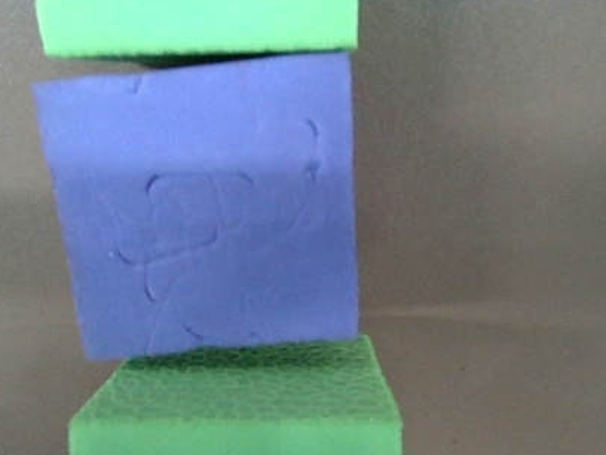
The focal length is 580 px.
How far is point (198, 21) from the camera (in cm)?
10.6
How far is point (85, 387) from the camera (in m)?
0.196
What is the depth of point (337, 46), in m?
0.107
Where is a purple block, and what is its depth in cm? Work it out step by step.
Position in the image: (202, 177)
Opposite edges: (60, 219), (352, 194)
Size in pixels = sqrt((352 - 60)^2 + (219 - 194)^2) = 293 px
Physical size ≈ 5.6 cm
Distance = focal length * physical size / size in pixels = 580 * 5.6 / 293 = 11.1 cm
